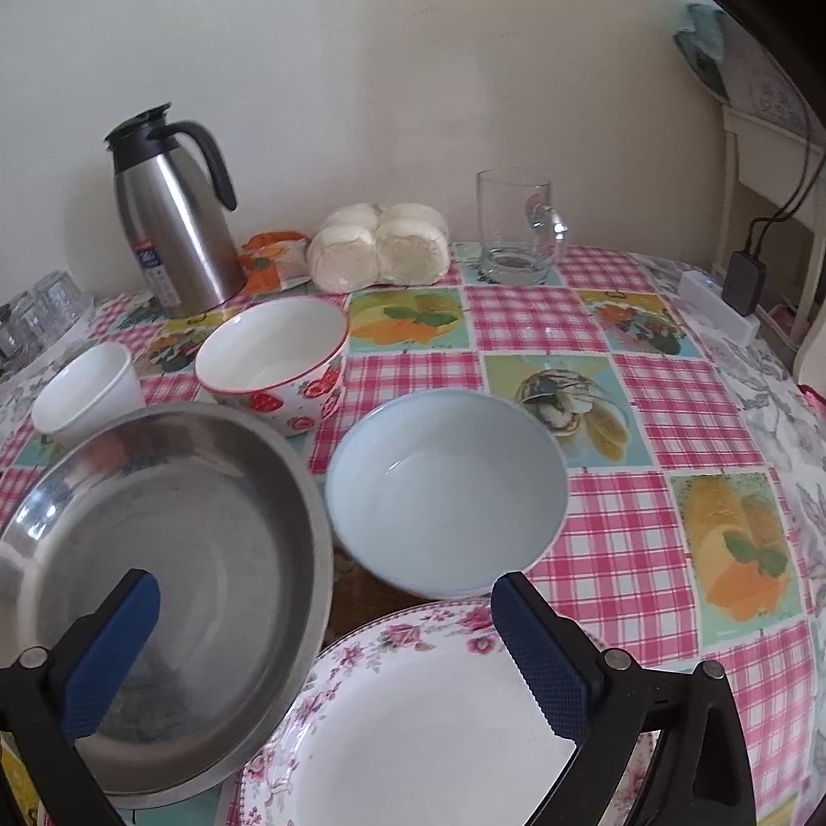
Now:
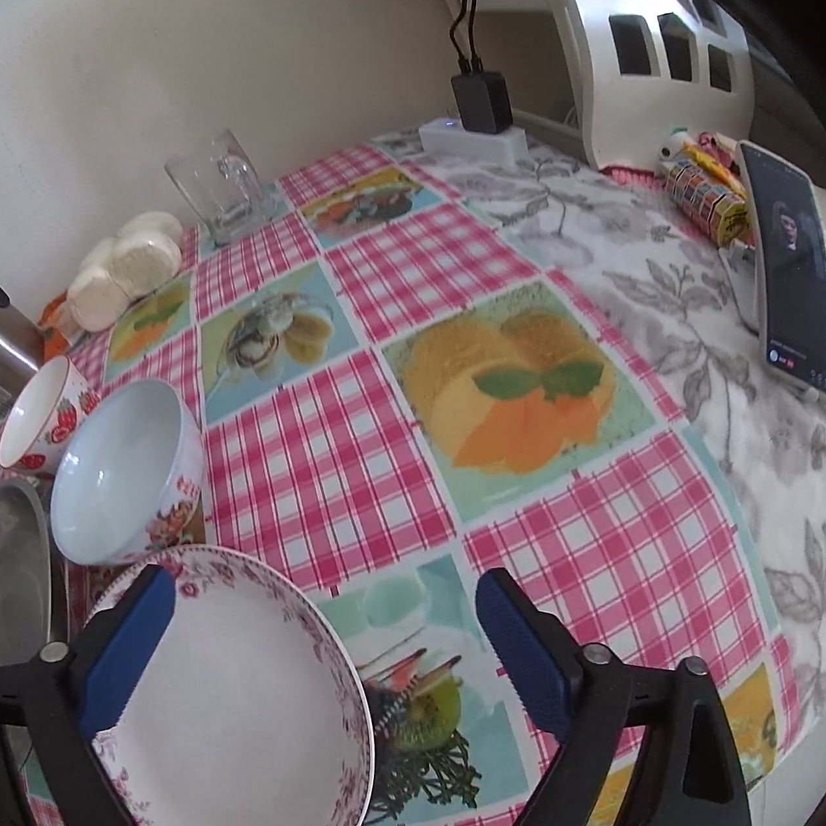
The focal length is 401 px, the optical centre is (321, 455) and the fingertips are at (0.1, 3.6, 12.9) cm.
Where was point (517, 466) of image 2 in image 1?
[736, 614]
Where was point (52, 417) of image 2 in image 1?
[319, 369]
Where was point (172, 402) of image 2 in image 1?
[537, 440]
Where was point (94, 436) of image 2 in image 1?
[410, 424]
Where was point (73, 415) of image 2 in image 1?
[336, 376]
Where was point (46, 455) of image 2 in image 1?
[286, 403]
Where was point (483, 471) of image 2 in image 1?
[720, 612]
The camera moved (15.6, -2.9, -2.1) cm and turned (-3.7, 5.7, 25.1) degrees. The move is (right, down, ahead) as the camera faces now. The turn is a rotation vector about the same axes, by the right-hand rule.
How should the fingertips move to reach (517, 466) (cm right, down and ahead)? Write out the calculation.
In image 1: (736, 614)
Lens distortion: too large to triangulate
Depth by eye ≈ 16.7 cm
Right of the camera ≈ 8.9 cm
Down from the camera ≈ 0.5 cm
From the fingertips = (right, down, depth) - fingertips = (8.9, 0.5, 16.7) - (0.1, 3.6, 12.9) = (8.8, -3.1, 3.8) cm
Between the fingers? no
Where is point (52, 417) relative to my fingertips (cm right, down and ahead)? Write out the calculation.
In image 1: (319, 369)
Lens distortion: too large to triangulate
Depth by eye ≈ 25.3 cm
Right of the camera ≈ -20.4 cm
Down from the camera ≈ -2.9 cm
From the fingertips = (right, down, depth) - fingertips = (-20.4, -2.9, 25.3) - (0.1, 3.6, 12.9) = (-20.5, -6.5, 12.4) cm
Between the fingers? no
